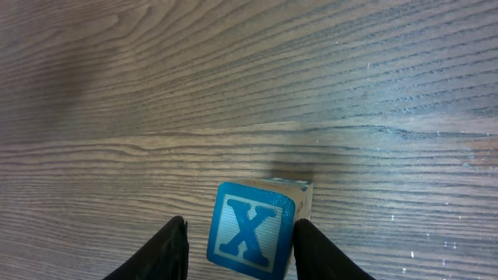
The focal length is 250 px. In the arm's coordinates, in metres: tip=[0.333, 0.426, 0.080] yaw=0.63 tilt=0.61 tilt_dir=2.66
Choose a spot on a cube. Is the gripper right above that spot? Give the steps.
Cube: pixel (260, 205)
Going straight down, the gripper lands at: (246, 231)
Gap right in the picture ~ 0.006 m
Gap up in the picture ~ 0.010 m
Picture right, in the arm's axes = (cos(yaw), sin(yaw)) = (cos(0.63), sin(0.63)) = (0.808, 0.589)
Picture up, in the arm's axes = (-sin(yaw), cos(yaw)) = (-0.589, 0.808)
Move = gap right * picture right + gap up * picture up = 0.006 * (0.808, 0.589) + 0.010 * (-0.589, 0.808) = (-0.001, 0.012) m
New position = tip + move = (0.333, 0.426) + (-0.001, 0.012) = (0.332, 0.438) m
Length of the move = sqrt((-0.001)**2 + 0.012**2) = 0.012 m
Lined up (within 0.02 m)? 0.012 < 0.02, so yes
